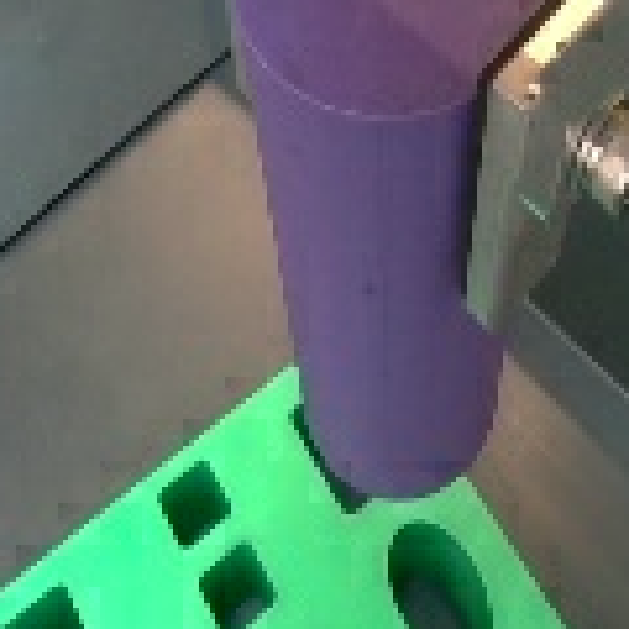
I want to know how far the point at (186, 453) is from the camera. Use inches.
about 15.7 in

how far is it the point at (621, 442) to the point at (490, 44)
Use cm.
about 37.4 cm

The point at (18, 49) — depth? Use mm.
about 533 mm

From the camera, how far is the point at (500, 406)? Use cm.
about 46.5 cm

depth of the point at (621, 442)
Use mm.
about 452 mm

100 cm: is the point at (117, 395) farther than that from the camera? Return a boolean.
false

